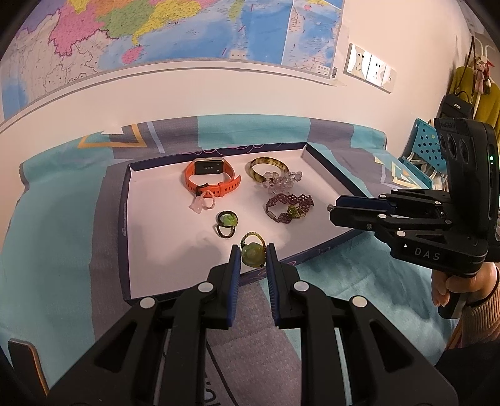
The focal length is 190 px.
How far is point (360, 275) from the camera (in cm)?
18.0
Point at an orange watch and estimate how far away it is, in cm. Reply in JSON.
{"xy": [202, 165], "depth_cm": 25.5}
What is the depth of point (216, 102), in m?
0.323
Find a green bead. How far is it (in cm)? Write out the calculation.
Position in the image: (252, 253)
Edge pixels: (253, 242), (253, 267)
Span in the image = 267 − 242 = 25 px
Real span ≈ 1.7 cm
Distance = focal length × real span ÷ span in the image = 190 × 1.7 ÷ 25 = 12.9 cm
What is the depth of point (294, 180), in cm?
26.8
